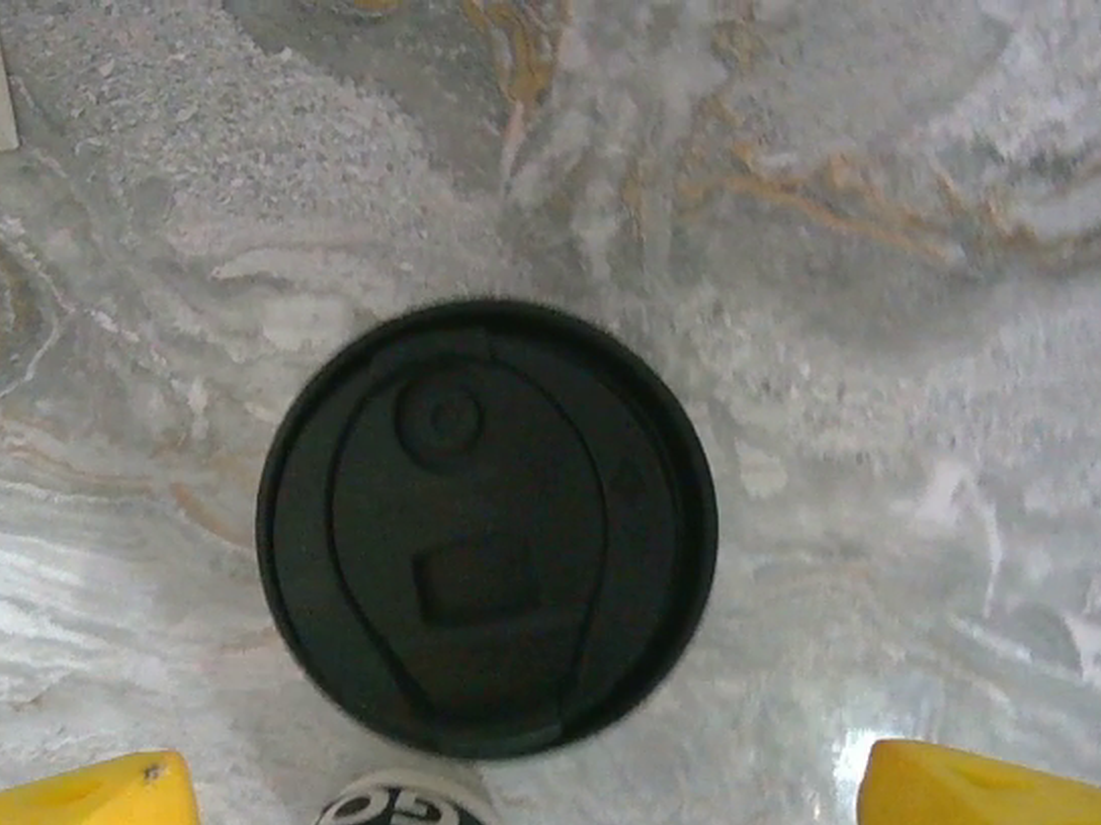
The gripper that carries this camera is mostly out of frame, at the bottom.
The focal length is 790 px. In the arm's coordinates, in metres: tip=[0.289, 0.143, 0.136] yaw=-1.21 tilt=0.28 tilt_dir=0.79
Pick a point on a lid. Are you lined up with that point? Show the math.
Lid: pixel (486, 526)
Going straight down, the gripper lands at: (560, 614)
Error right in the image ≈ -0.014 m
Error up in the image ≈ 0.016 m
Image right, in the arm's axes = (cos(yaw), sin(yaw)) = (cos(-1.21), sin(-1.21)) = (0.353, -0.936)
Image up, in the arm's axes = (-sin(yaw), cos(yaw)) = (0.936, 0.353)
Move = error right * image right + error up * image up = -0.014 * (0.353, -0.936) + 0.016 * (0.936, 0.353) = (0.010, 0.019) m
Goal = tip + move = (0.289, 0.143) + (0.010, 0.019) = (0.299, 0.162) m
Distance to move = sqrt(0.010^2 + 0.019^2) = 0.021 m
Lined up (within 0.02 m)? 0.021 >= 0.02, so no
